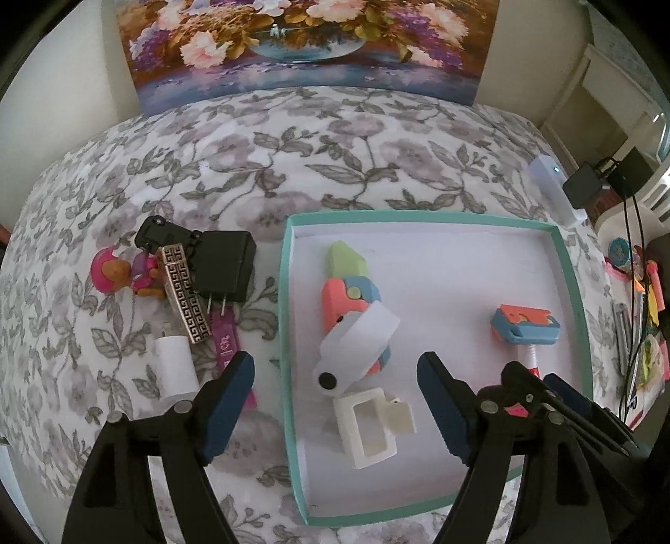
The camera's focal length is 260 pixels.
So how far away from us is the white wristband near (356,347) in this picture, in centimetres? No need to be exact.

12 cm

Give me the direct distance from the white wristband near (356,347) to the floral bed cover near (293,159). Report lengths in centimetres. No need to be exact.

21 cm

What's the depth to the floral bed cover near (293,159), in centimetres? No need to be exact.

24 cm

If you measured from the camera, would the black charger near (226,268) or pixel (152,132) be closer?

the black charger near (226,268)

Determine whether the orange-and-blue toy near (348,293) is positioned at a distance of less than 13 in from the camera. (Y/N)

Y

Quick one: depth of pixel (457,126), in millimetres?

285 mm

